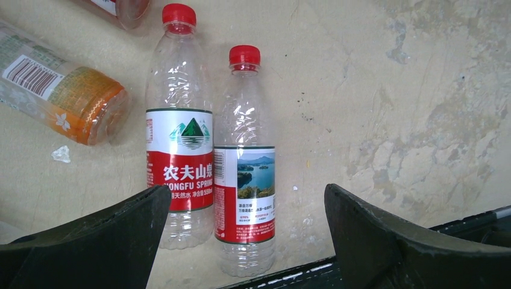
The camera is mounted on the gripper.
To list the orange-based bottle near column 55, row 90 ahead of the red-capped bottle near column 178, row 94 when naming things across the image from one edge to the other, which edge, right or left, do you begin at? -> Left
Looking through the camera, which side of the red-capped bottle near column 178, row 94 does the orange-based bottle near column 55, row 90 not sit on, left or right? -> Right
